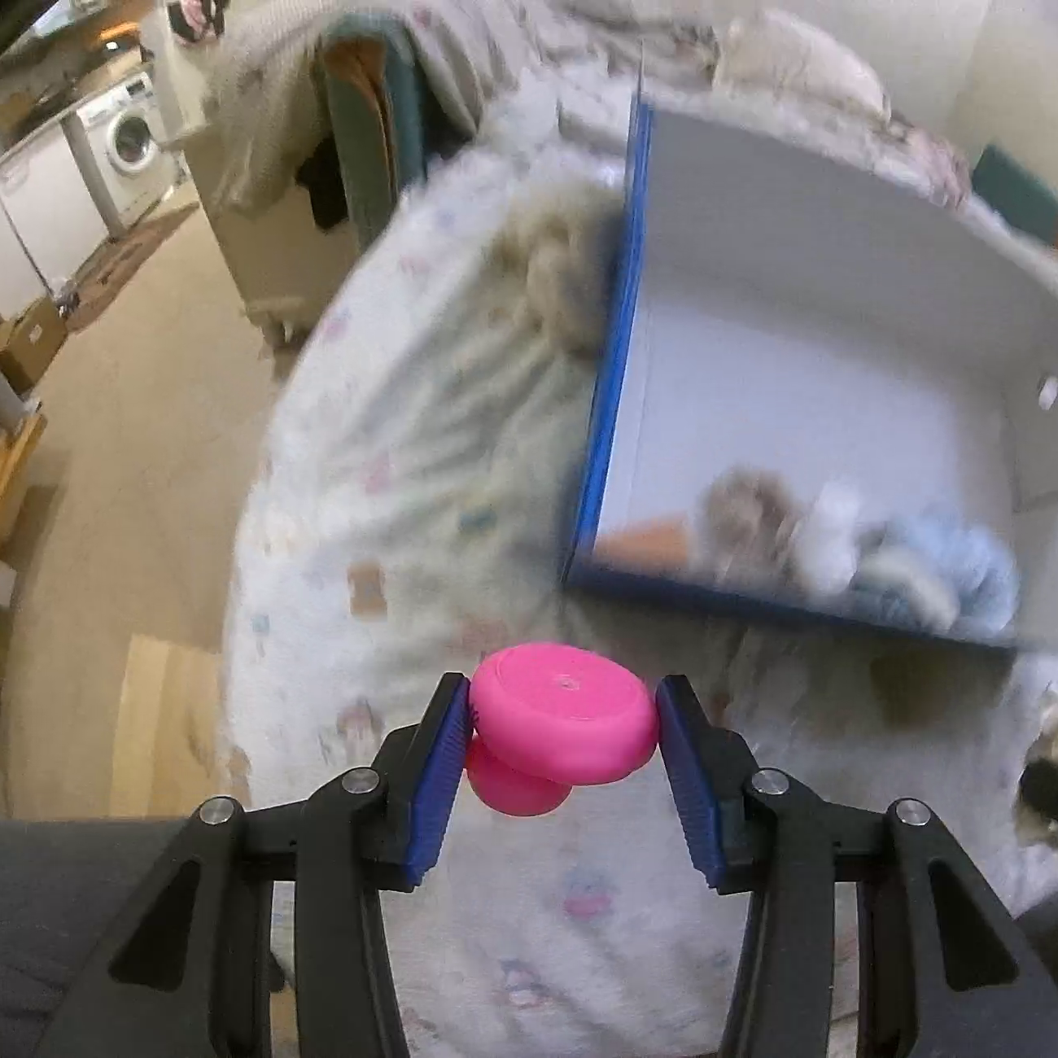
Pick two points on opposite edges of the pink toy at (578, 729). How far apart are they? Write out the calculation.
True size ≈ 4.1 cm
Endpoints: (474, 729), (657, 729)
Size in pixels = 657 − 474 = 183 px
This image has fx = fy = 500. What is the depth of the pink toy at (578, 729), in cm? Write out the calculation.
Distance = focal length × true size / size in pixels = 500 × 4.1 / 183 = 11.2 cm
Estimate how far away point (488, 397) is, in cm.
28.4
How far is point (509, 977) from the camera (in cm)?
15.9
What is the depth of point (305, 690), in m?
0.202
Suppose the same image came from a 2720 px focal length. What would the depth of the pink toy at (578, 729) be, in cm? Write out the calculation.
Distance = focal length × true size / size in pixels = 2720 × 4.1 / 183 = 60.9 cm
